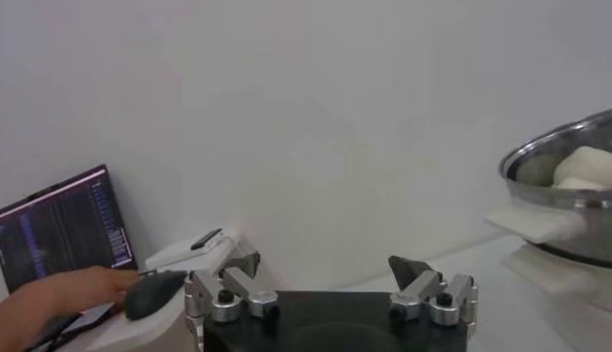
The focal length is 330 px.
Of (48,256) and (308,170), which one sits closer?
(308,170)

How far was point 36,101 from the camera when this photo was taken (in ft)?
2.473

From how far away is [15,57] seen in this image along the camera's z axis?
0.741 metres

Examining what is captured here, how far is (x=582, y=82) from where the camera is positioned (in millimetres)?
593

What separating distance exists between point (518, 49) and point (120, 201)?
893mm

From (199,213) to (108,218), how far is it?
7.87 inches

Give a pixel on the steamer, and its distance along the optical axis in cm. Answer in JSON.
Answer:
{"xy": [584, 208], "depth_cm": 27.8}

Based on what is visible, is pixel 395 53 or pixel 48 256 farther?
pixel 48 256

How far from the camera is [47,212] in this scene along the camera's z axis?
76.3cm

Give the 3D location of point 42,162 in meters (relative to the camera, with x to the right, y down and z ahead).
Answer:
(-0.617, -0.030, 0.782)

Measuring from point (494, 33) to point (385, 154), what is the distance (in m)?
0.298

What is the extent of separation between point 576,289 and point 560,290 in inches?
0.55

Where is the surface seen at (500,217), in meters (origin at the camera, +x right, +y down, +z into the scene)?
(0.209, 0.044, 0.350)

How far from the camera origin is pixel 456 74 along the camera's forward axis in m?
0.630

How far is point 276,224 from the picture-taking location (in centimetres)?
73.4

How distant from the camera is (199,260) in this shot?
643mm

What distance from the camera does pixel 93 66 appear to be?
72.2cm
